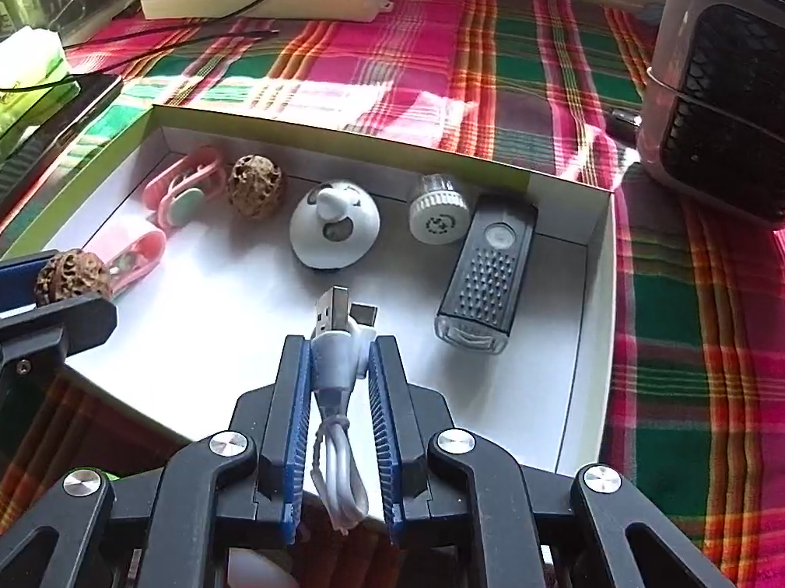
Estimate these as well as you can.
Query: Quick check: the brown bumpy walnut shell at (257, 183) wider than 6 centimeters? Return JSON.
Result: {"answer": false}
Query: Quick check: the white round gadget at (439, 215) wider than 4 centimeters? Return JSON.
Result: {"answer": false}
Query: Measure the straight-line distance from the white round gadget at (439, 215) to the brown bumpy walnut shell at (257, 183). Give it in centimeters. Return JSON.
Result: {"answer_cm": 8.0}
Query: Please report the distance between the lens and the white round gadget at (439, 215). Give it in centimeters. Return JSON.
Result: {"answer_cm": 19.1}
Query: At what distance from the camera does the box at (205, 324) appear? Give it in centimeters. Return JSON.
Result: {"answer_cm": 19.1}
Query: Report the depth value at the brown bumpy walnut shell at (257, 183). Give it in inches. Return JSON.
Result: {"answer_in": 8.2}
